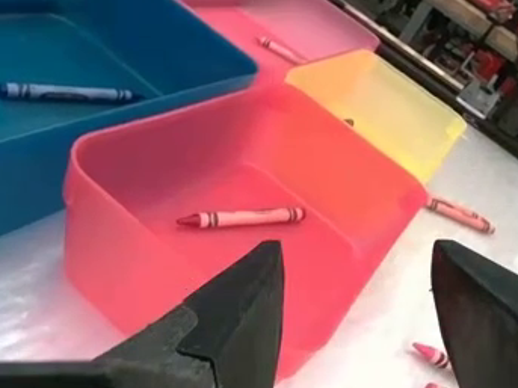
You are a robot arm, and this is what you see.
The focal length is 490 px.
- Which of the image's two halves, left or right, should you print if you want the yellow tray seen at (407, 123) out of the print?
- left
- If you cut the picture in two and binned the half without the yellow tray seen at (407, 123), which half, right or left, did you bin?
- left
